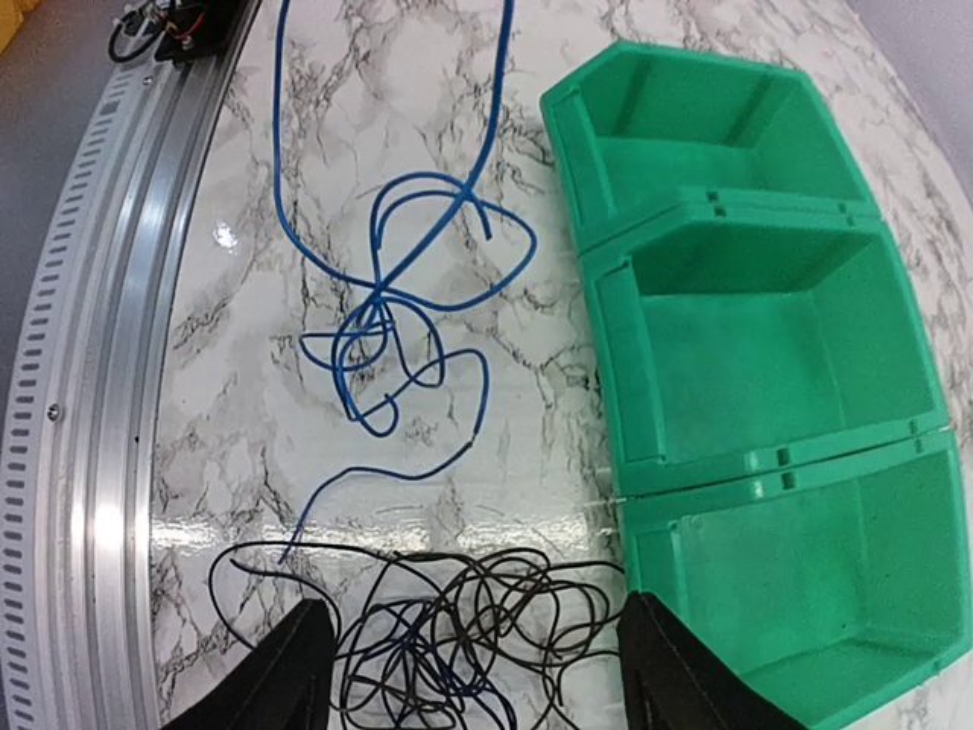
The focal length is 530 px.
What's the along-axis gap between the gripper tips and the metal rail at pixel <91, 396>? 15.8 centimeters.
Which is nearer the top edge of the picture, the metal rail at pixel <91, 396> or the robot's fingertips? The metal rail at pixel <91, 396>.
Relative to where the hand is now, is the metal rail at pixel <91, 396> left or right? Left.
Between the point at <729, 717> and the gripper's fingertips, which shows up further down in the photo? The point at <729, 717>.
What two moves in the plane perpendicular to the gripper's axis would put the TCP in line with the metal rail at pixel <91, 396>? 22.5 centimeters to the left, then 4.2 centimeters down.
